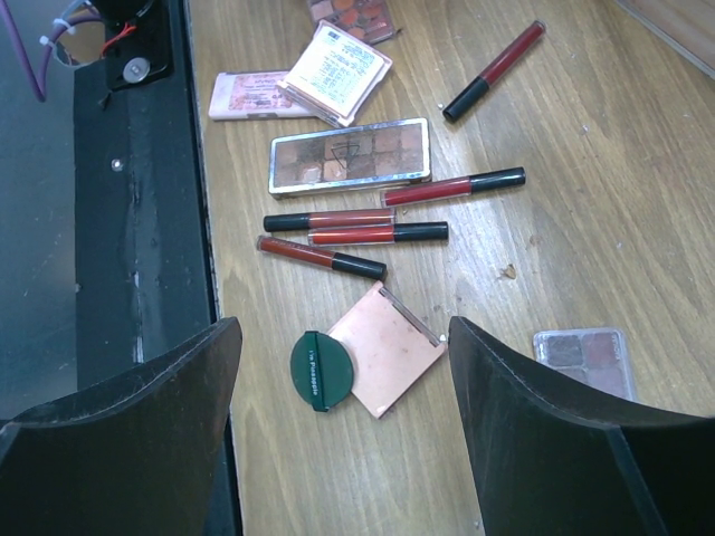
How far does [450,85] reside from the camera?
35.1cm

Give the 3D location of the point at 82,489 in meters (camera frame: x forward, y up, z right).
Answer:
(0.066, -0.033, -0.042)

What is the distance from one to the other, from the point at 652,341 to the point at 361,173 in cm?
22.7

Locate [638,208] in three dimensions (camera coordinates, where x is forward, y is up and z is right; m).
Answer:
(0.294, 0.042, 0.188)

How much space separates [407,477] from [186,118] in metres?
0.358

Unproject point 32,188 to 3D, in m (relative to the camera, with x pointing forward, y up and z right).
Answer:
(0.422, 0.080, -0.319)

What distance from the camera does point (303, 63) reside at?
13.96 inches

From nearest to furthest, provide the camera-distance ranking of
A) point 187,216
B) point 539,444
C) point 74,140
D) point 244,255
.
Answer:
1. point 539,444
2. point 244,255
3. point 187,216
4. point 74,140

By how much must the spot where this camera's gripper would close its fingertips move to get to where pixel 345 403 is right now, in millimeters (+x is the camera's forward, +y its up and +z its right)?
(154, -73, -4)

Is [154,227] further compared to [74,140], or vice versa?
[74,140]

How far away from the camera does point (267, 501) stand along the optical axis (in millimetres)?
298

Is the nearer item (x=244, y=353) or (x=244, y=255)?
(x=244, y=353)

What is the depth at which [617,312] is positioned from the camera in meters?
0.280

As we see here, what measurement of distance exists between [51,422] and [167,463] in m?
0.033

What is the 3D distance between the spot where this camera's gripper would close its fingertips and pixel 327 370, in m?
0.154

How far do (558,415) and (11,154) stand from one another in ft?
1.822

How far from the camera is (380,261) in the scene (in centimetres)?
32.4

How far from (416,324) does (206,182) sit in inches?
8.73

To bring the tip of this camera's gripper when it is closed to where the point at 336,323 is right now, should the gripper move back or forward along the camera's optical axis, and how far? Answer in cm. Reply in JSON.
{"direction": "forward", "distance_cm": 16.0}

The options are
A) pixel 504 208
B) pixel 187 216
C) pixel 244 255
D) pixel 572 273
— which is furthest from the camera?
pixel 187 216

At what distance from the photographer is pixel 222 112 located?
38.4 centimetres

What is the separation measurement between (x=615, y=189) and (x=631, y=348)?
10.9 cm

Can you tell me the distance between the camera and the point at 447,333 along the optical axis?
0.300m

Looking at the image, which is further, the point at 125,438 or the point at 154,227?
the point at 154,227

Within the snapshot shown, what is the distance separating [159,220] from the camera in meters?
0.381

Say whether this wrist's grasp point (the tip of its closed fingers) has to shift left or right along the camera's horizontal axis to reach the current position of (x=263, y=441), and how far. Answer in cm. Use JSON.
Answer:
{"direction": "left", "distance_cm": 6.3}

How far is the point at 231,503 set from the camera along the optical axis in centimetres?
30.4
